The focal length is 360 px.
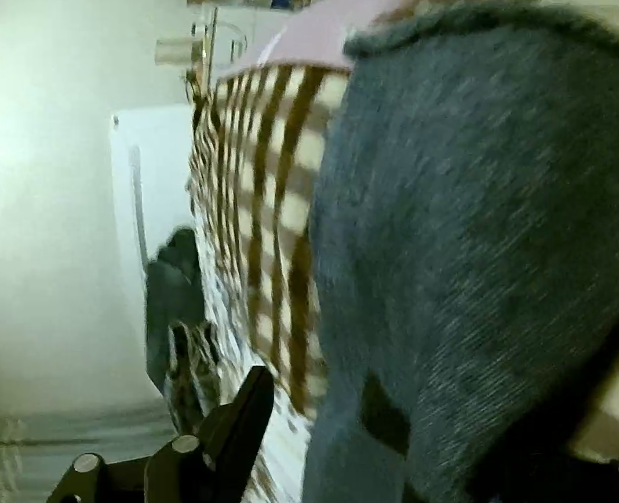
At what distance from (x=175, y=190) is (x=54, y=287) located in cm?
125.2

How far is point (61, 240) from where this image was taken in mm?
2155

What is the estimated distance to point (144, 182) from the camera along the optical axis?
220.5cm

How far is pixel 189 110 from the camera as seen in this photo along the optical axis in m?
2.131

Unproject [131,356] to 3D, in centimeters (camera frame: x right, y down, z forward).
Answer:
(-148.3, 81.8, 256.6)

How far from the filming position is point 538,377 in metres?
0.060

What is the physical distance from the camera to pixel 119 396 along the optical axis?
2617 millimetres

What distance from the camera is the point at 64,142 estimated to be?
1.975m

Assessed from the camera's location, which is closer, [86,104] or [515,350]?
[515,350]

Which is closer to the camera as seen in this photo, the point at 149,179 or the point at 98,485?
the point at 98,485

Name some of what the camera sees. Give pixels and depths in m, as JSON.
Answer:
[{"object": "pink pillow", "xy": [375, 3], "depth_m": 0.179}]

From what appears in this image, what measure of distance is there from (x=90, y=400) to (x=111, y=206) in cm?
174.4

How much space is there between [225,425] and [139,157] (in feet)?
8.038

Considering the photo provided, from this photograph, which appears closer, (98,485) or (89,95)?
(98,485)

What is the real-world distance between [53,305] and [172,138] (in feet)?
5.237

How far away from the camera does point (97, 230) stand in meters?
2.226

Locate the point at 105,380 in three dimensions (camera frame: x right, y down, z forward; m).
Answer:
(-1.794, 1.044, 2.544)

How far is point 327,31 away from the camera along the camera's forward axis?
199 mm
